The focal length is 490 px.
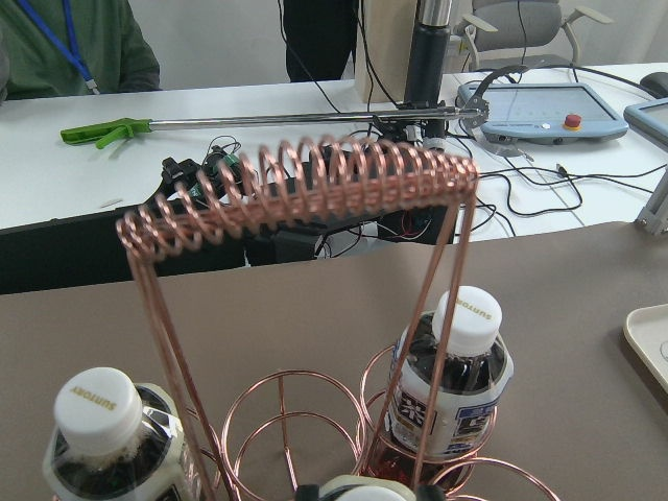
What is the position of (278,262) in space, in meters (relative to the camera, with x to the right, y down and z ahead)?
(-0.067, 0.011, 0.576)

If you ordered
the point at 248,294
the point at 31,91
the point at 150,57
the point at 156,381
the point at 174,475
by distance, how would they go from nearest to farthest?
the point at 174,475
the point at 156,381
the point at 248,294
the point at 31,91
the point at 150,57

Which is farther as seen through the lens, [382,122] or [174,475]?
[382,122]

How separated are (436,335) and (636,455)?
27.9 centimetres

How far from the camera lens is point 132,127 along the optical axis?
918mm

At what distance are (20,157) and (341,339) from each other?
0.748 m

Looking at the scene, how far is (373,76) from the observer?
1019mm

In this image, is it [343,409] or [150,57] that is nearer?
[343,409]

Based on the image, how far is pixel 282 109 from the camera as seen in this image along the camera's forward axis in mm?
1037

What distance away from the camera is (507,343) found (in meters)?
0.481

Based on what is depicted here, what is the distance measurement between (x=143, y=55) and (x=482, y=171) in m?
0.937

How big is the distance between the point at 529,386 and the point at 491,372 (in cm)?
22.4

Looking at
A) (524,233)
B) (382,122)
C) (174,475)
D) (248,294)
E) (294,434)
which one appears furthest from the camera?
(382,122)

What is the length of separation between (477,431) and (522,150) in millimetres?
776

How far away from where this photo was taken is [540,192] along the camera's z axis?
84.7cm

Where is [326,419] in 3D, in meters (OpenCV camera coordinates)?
(-0.007, 0.136, 0.398)

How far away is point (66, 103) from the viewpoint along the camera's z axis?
103.0 cm

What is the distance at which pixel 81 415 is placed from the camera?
0.202 m

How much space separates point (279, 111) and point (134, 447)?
35.31 inches

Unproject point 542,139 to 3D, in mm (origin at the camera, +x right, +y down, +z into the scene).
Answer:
(404, -222, 944)

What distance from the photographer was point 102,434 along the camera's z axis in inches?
8.03

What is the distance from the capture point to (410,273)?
54.4 centimetres

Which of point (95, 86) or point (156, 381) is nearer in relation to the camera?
point (156, 381)
